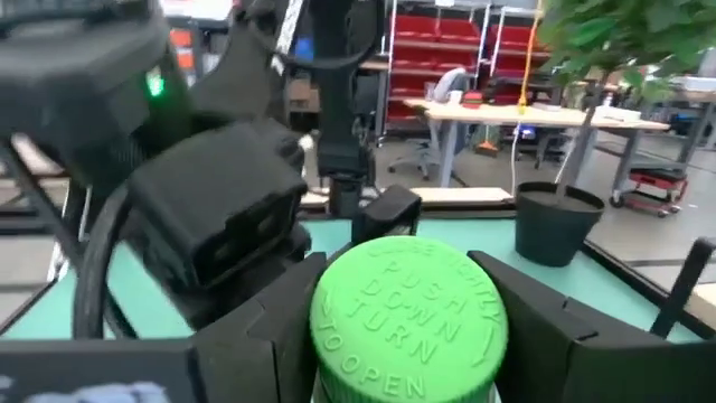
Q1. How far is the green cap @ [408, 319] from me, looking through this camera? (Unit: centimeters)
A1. 7.4 cm

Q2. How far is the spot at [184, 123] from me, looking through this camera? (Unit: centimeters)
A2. 15.8 cm

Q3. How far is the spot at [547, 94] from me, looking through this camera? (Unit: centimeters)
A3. 381.8 cm

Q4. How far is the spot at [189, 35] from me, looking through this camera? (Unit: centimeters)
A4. 211.9 cm

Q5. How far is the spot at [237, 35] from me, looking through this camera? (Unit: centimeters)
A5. 26.2 cm

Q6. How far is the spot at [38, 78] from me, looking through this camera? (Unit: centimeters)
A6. 11.2 cm

